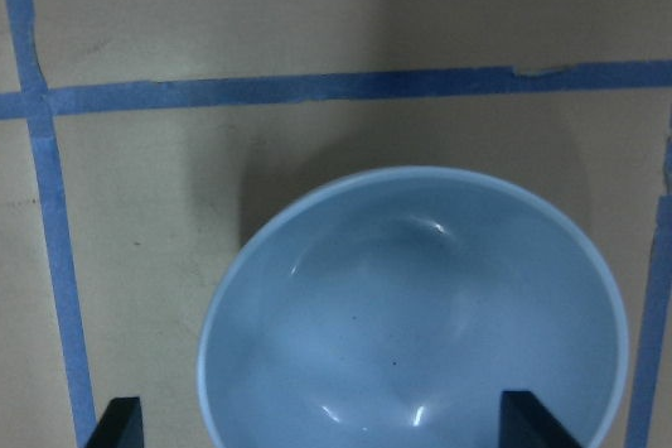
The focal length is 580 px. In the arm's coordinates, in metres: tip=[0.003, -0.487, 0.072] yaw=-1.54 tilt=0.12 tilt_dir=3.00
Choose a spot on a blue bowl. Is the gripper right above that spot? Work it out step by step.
Blue bowl: at (414, 335)
Spot straight below the gripper: (308, 303)
Gap right in the picture ≈ 0.043 m
Gap up in the picture ≈ -0.016 m
Picture right, in the arm's axes = (cos(yaw), sin(yaw)) = (cos(-1.54), sin(-1.54)) = (0.031, -1.000)
Picture up, in the arm's axes = (-sin(yaw), cos(yaw)) = (1.000, 0.031)
Move = gap right × picture right + gap up × picture up = 0.043 × (0.031, -1.000) + (-0.016) × (1.000, 0.031) = (-0.015, -0.043) m
Target = tip + move = (0.003, -0.487) + (-0.015, -0.043) = (-0.012, -0.530) m
Distance to move = √((-0.015)² + (-0.043)²) = 0.046 m
Lined up (within 0.02 m)? 0.046 ≥ 0.02, so no
